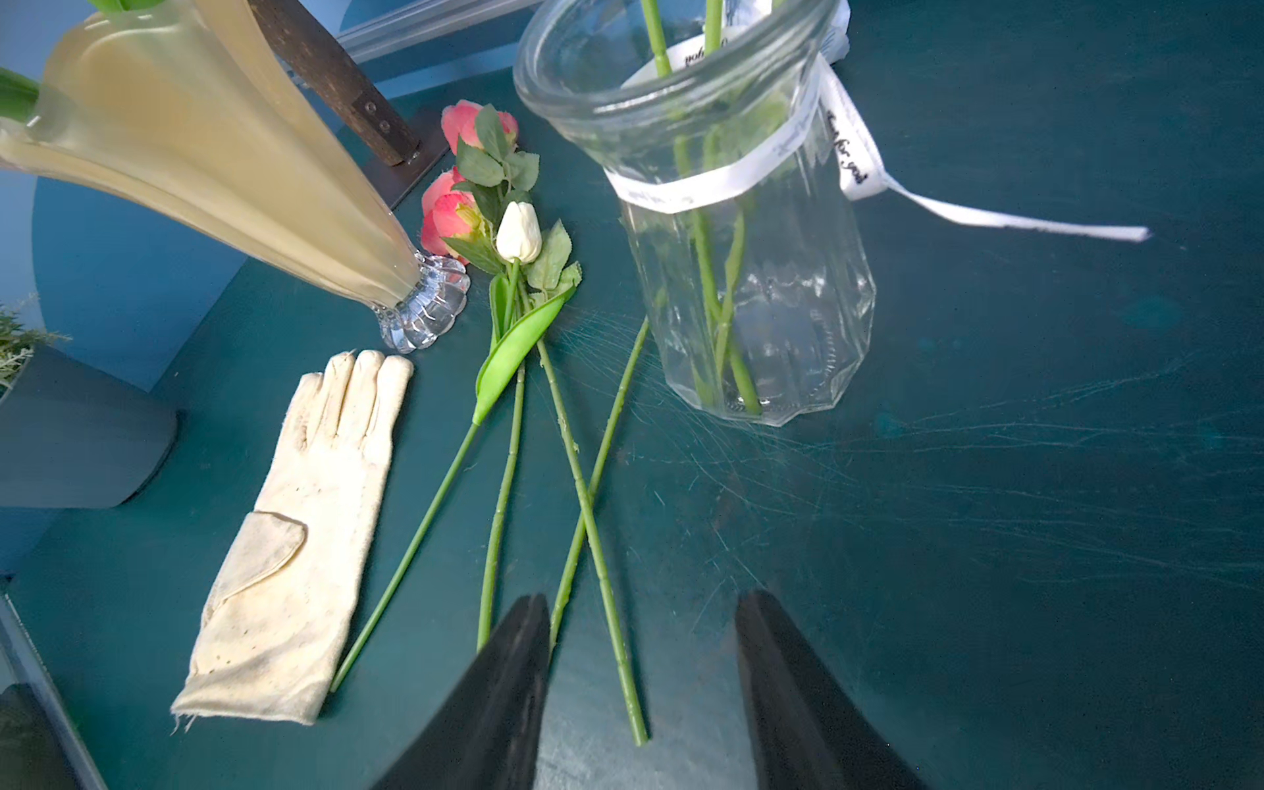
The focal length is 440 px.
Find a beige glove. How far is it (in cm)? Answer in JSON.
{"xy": [278, 607], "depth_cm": 30.6}
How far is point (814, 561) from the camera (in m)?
0.206
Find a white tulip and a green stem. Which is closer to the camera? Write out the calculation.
White tulip: pixel (520, 242), depth ≈ 34.5 cm
Green stem: pixel (353, 654), depth ≈ 27.3 cm
Comparison: 27.3 < 34.5
Answer: green stem
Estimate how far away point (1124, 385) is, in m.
0.192
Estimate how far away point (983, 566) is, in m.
0.183
